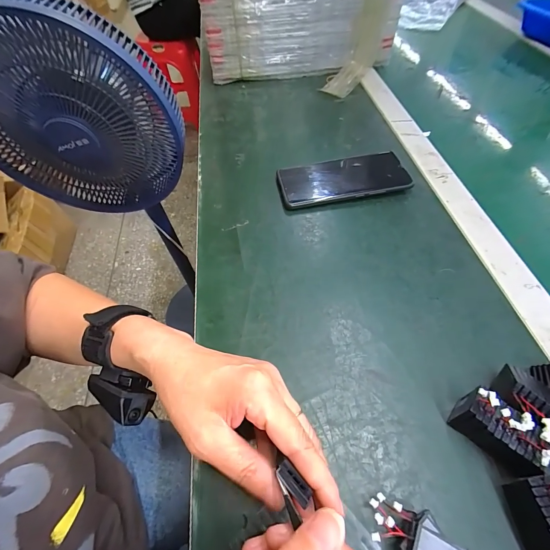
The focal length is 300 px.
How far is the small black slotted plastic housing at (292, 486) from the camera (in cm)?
17.1
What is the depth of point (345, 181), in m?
0.387
